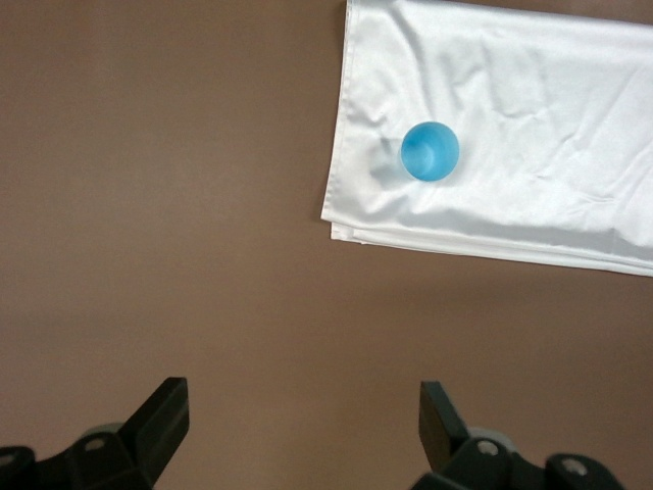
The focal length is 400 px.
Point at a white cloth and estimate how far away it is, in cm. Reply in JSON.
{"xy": [531, 123], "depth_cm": 57.2}
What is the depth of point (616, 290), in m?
0.600
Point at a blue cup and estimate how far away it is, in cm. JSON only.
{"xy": [430, 152], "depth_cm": 49.8}
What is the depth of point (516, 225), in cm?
58.4
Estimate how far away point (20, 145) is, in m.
0.573
